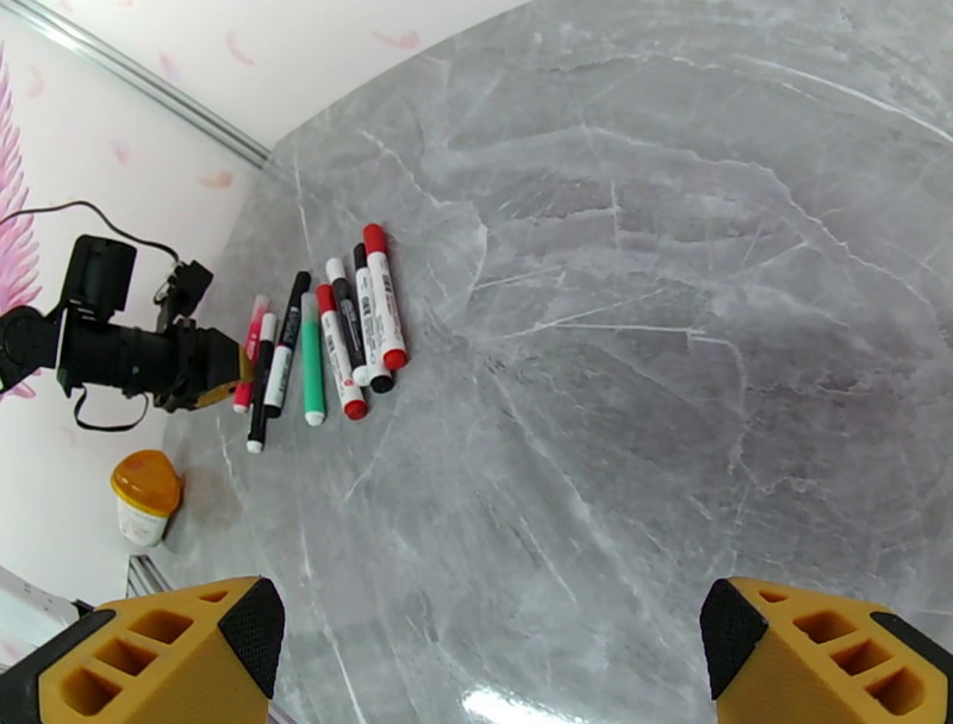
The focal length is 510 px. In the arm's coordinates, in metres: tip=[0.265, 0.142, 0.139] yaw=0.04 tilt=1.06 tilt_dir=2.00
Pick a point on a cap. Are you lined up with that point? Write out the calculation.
Cap: at (375, 237)
Where the gripper would land, going straight down: (676, 593)
Offset right in the picture ~ -0.195 m
Offset up in the picture ~ 0.276 m
Picture right, in the arm's axes = (cos(yaw), sin(yaw)) = (cos(0.04), sin(0.04)) = (0.999, 0.040)
Picture up, in the arm's axes = (-sin(yaw), cos(yaw)) = (-0.040, 0.999)
Move = offset right * picture right + offset up * picture up = -0.195 * (0.999, 0.040) + 0.276 * (-0.040, 0.999) = (-0.206, 0.268) m
New position = tip + move = (0.265, 0.142) + (-0.206, 0.268) = (0.059, 0.410) m
Length of the move = sqrt((-0.206)**2 + 0.268**2) = 0.338 m
Lined up (within 0.02 m)? 0.338 >= 0.02, so no
